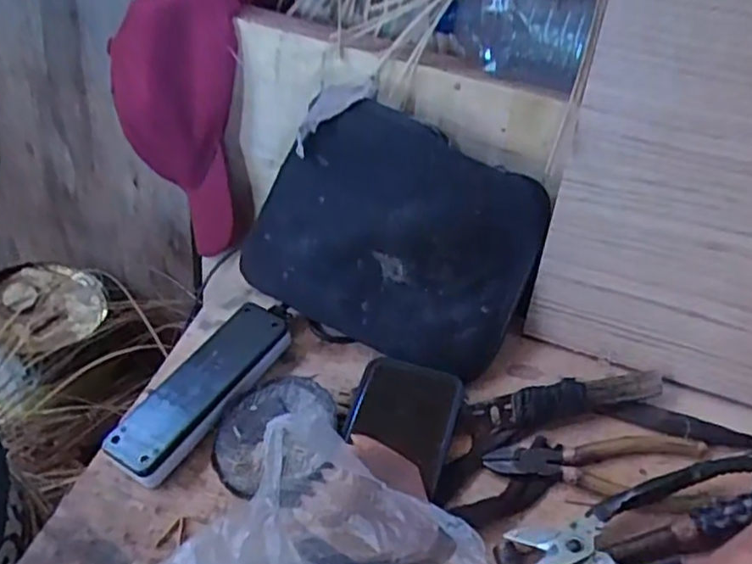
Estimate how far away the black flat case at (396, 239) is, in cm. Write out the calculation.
Edge pixels: (276, 177), (523, 296)
True span across the line of sight ≈ 22.9 cm
Apparent span = √((523 - 276)² + (296 - 177)²) = 274 px
Focal length ≈ 680 px
Distance from the camera = focal length · true span / apparent span = 680 · 22.9 / 274 = 56.8 cm
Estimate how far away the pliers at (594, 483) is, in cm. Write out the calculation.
Edge pixels: (485, 454), (709, 496)
True span across the line of sight ≈ 17.2 cm
Apparent span = √((709 - 485)² + (496 - 454)²) = 228 px
Distance from the camera = focal length · true span / apparent span = 680 · 17.2 / 228 = 51.3 cm
